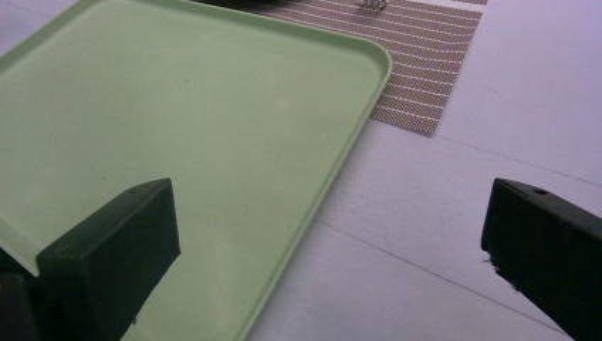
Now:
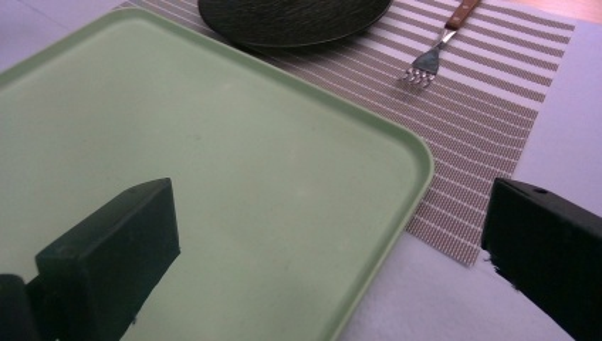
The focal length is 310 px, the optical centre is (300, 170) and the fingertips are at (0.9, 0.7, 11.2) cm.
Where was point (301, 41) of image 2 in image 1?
out of view
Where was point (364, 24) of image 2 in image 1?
out of view
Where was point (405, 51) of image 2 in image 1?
out of view
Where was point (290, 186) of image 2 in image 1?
[272, 104]
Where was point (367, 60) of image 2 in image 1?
out of view
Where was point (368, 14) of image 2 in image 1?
out of view
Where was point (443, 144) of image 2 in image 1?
[401, 51]
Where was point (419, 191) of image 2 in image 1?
[379, 87]
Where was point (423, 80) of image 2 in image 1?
[379, 4]
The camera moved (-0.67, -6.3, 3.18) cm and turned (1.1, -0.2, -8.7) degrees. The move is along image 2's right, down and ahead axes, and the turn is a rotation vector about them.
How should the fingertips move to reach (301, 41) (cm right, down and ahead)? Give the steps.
Match in image 1: out of view, so can't triangulate
Estimated depth ≈ 28.0 cm
Right of the camera = (x - centre x) · depth / focal length = (301 - 300) · 28.0 / 310 = 0.1 cm
Down from the camera = (y - centre y) · depth / focal length = (41 - 170) · 28.0 / 310 = -11.7 cm
Offset = (right, down, depth) - fingertips = (0.1, -11.7, 28.0) - (0.9, 0.7, 11.2) = (-0.8, -12.4, 16.8) cm
Would closing now pinch that exact spot? no
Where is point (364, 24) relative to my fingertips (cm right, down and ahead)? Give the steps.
Match in image 1: out of view, so can't triangulate
Estimated depth ≈ 28.4 cm
Right of the camera = (x - centre x) · depth / focal length = (364 - 300) · 28.4 / 310 = 5.9 cm
Down from the camera = (y - centre y) · depth / focal length = (24 - 170) · 28.4 / 310 = -13.4 cm
Offset = (right, down, depth) - fingertips = (5.9, -13.4, 28.4) - (0.9, 0.7, 11.2) = (5.0, -14.1, 17.2) cm
Would closing now pinch that exact spot? no
